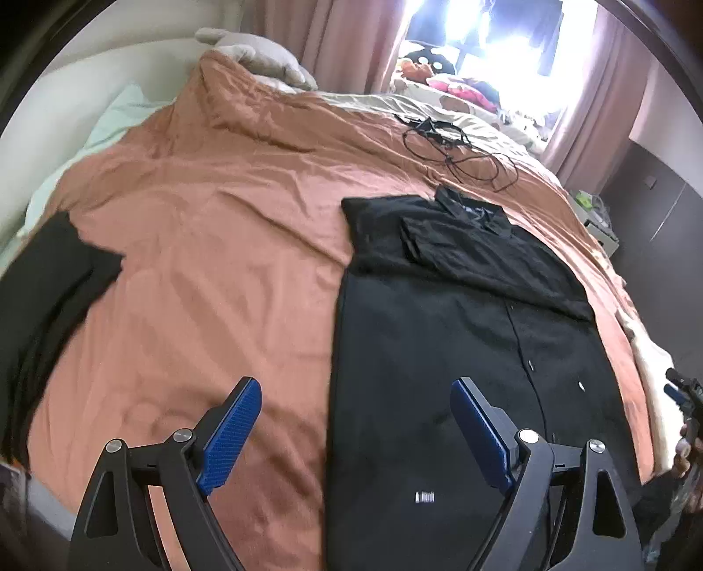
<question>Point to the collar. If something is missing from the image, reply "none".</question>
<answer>column 472, row 211</answer>
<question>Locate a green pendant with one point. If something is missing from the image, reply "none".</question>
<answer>none</answer>
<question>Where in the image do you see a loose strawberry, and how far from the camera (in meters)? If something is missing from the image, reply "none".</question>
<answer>none</answer>
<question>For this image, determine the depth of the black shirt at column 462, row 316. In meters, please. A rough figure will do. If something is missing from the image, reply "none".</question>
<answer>~0.31 m</answer>
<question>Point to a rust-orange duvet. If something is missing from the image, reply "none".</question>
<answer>column 211, row 229</answer>
